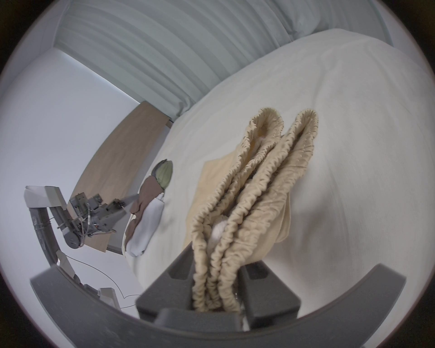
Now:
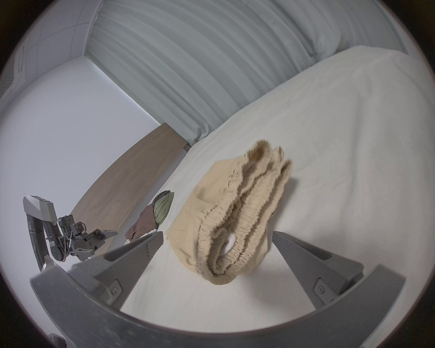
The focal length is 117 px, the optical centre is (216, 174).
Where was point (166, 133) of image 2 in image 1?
[147, 111]
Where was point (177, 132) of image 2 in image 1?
[158, 109]
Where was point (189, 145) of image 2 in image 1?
[171, 121]
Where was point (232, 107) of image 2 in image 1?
[213, 80]
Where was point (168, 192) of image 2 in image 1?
[166, 160]
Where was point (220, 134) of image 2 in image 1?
[205, 105]
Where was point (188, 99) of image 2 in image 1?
[168, 74]
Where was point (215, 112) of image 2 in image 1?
[196, 85]
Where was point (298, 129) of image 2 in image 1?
[277, 92]
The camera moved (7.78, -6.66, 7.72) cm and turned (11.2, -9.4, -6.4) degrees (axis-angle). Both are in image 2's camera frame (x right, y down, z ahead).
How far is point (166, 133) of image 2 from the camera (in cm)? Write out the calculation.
In image 1: (147, 111)
Lens distortion: too large to triangulate
Estimated depth ≈ 127.3 cm
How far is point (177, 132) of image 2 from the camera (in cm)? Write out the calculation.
In image 1: (158, 109)
Lens distortion: too large to triangulate
Estimated depth ≈ 133.9 cm
